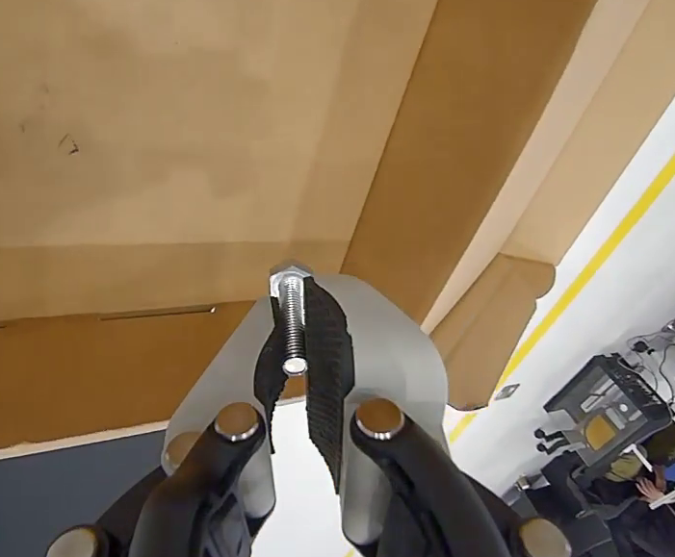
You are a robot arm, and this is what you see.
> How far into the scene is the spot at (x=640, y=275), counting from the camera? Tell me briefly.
Seen from the camera, the spot at (x=640, y=275) lies at a depth of 205 centimetres.
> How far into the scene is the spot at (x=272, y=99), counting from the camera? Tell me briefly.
Seen from the camera, the spot at (x=272, y=99) lies at a depth of 19 centimetres.
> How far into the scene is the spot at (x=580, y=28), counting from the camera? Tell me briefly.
Seen from the camera, the spot at (x=580, y=28) lies at a depth of 15 centimetres.
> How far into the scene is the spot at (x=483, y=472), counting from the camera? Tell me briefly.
Seen from the camera, the spot at (x=483, y=472) lies at a depth of 331 centimetres.
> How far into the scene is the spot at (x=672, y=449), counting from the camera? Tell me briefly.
Seen from the camera, the spot at (x=672, y=449) lies at a depth of 251 centimetres.
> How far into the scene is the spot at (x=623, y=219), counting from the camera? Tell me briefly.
Seen from the camera, the spot at (x=623, y=219) lies at a depth of 170 centimetres.
